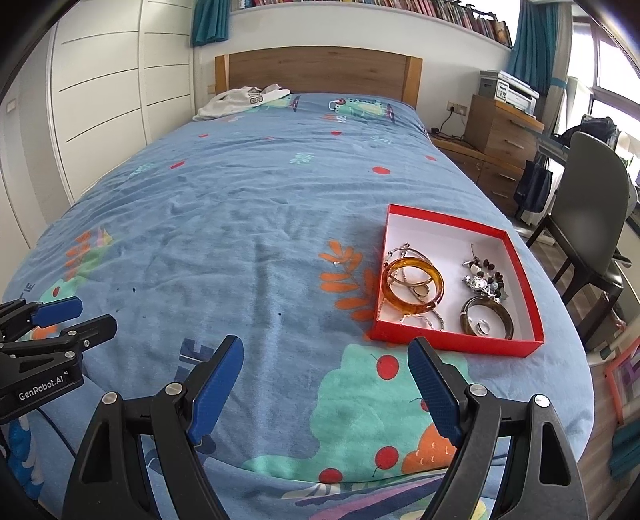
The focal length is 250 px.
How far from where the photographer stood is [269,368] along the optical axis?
20.8 cm

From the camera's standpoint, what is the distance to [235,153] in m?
0.59

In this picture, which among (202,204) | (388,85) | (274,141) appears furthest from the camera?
(388,85)

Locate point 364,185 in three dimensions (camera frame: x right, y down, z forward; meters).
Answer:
(0.076, -0.174, 0.466)

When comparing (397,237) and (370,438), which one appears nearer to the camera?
(370,438)

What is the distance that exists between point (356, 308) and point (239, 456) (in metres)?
0.19

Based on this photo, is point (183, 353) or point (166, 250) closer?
point (183, 353)

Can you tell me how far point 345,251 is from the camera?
0.32 meters

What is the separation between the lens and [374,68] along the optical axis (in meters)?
1.27

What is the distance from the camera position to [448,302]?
0.889 ft

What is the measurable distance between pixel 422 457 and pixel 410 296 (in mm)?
180

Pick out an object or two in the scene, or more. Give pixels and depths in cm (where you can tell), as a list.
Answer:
- amber bangle [414,286]
- red box [456,344]: 21.3 cm
- dark bangle [486,322]
- grey chair [592,192]
- white garment [240,100]: 118.2 cm

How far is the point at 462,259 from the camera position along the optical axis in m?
0.32

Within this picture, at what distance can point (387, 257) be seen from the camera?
0.32m

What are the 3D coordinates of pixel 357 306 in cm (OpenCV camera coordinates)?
(3.4, 3.6, 26.1)

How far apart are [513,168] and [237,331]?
1.97 metres

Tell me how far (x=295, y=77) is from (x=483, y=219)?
5.614 feet

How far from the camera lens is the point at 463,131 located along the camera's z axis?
1.53 metres
